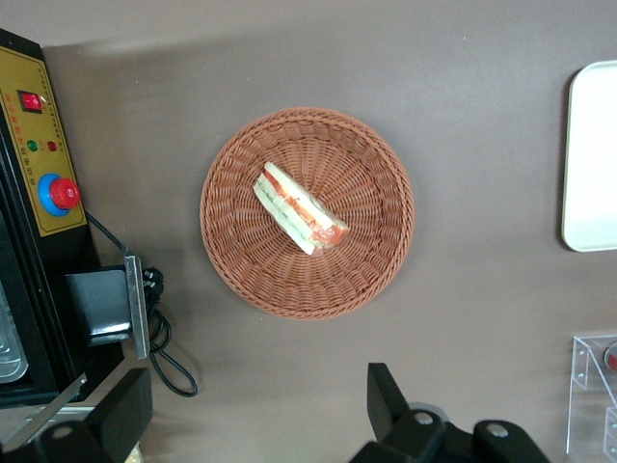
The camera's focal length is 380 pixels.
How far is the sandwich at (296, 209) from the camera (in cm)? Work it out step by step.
Real size ≈ 5.6 cm
Edges: (281, 228), (310, 194)
Size in the image = √((310 − 281)² + (228 − 194)²) = 45 px
Depth = focal length × real size / size in the image = 380 × 5.6 / 45 = 47.3 cm
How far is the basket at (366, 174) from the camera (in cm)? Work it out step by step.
Real size ≈ 29.3 cm
Edges: (200, 213), (415, 213)
Size in the image = 415 − 200 = 215 px
Depth = focal length × real size / size in the image = 380 × 29.3 / 215 = 51.8 cm
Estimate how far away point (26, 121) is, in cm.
46.4
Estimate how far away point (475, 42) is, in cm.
50.9
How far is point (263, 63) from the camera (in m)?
0.520
